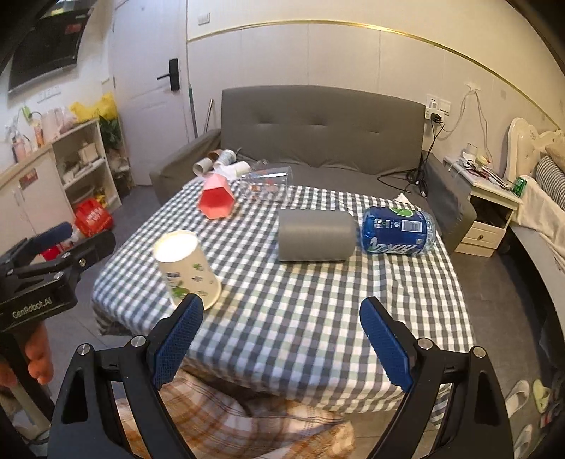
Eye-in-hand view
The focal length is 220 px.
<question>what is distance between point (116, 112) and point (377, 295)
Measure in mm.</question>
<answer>2189 millimeters</answer>
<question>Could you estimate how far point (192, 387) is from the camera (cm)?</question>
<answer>25.5 centimeters</answer>
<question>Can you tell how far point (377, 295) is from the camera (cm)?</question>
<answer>25.5 centimeters</answer>
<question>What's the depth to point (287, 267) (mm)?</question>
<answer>302 millimeters</answer>
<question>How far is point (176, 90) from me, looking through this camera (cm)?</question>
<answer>113.8 centimeters</answer>
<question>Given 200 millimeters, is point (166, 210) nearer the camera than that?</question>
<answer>No</answer>
